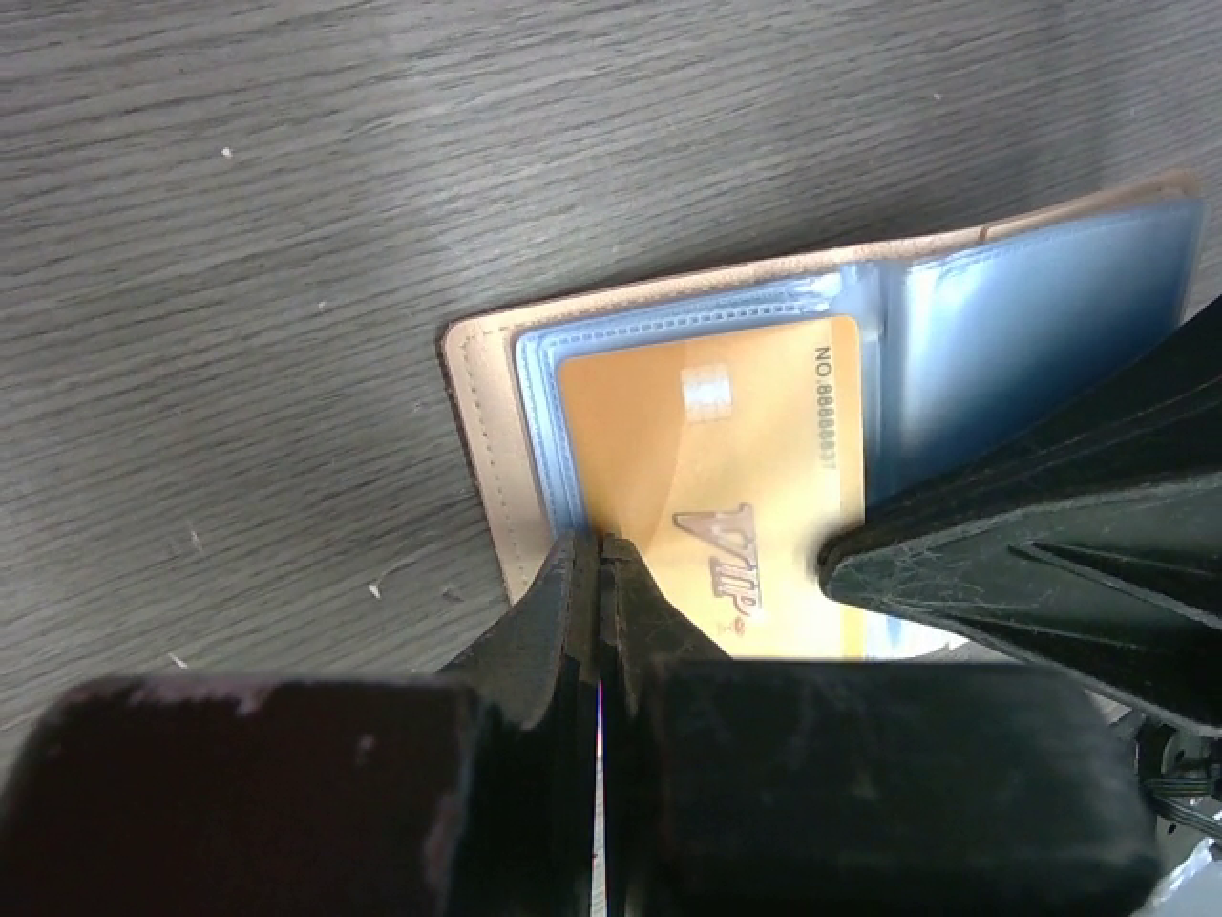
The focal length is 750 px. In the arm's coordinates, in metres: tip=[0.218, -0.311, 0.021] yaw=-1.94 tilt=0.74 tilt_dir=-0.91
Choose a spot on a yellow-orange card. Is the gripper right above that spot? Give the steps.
Yellow-orange card: pixel (718, 440)
Where the gripper would land: (578, 540)
Offset right in the image: about 0.019 m
Offset up in the image: about 0.025 m
Image right, in the arm's axes = (cos(yaw), sin(yaw)) = (cos(-1.94), sin(-1.94)) = (-0.361, -0.933)
Image up, in the arm's axes = (-sin(yaw), cos(yaw)) = (0.933, -0.361)
Move = offset right * image right + offset up * image up = 0.019 * (-0.361, -0.933) + 0.025 * (0.933, -0.361) = (0.016, -0.027) m
New position = tip + move = (0.218, -0.311) + (0.016, -0.027) = (0.234, -0.338) m
Length of the move = sqrt(0.016^2 + (-0.027)^2) = 0.031 m
Lined up (within 0.02 m)? 0.031 >= 0.02, so no
